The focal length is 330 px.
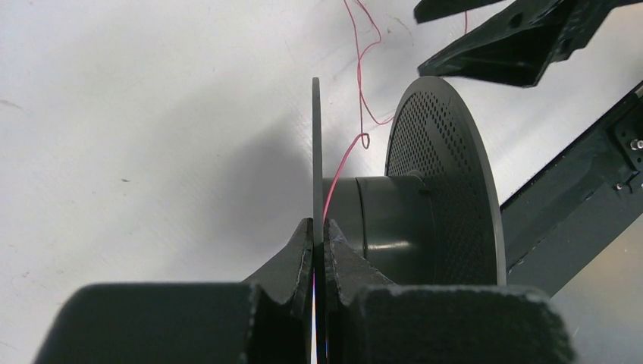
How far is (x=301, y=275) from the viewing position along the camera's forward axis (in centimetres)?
8.2

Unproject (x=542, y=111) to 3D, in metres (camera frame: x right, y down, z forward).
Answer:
(0.255, -0.089, 0.383)

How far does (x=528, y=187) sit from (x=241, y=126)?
13.28 inches

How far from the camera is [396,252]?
0.18 meters

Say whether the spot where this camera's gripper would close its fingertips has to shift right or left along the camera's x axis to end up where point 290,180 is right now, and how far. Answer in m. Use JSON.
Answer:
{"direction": "left", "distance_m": 0.036}

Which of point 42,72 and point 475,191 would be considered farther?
point 42,72

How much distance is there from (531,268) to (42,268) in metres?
0.53

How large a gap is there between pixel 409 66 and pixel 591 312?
0.39 metres

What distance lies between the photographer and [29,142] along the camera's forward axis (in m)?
0.30

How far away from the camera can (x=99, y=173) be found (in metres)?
0.31

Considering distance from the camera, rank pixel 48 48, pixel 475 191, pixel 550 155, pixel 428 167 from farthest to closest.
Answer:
1. pixel 550 155
2. pixel 48 48
3. pixel 428 167
4. pixel 475 191

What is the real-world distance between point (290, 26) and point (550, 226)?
1.248ft

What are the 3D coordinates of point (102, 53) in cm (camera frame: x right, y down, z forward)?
(-21.2, -12.7, 30.6)

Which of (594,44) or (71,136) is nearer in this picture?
(71,136)

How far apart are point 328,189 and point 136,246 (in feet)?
0.77

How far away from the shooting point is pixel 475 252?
5.22 inches

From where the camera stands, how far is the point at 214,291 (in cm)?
3.2

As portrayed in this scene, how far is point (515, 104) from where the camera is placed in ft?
1.24

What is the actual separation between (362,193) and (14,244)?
336mm

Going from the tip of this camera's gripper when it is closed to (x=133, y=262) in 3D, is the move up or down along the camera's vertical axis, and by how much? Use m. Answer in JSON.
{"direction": "down", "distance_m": 0.055}

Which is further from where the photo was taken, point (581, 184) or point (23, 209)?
point (581, 184)

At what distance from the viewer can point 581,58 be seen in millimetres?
388

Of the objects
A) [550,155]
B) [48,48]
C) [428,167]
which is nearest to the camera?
[428,167]

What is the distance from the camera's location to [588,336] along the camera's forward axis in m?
0.42

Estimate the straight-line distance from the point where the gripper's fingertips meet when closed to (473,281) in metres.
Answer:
0.07

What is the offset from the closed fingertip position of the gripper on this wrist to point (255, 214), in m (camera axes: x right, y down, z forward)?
(-0.072, 0.010, 0.187)

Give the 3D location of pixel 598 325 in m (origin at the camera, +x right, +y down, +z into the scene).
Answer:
(0.351, 0.178, 0.419)
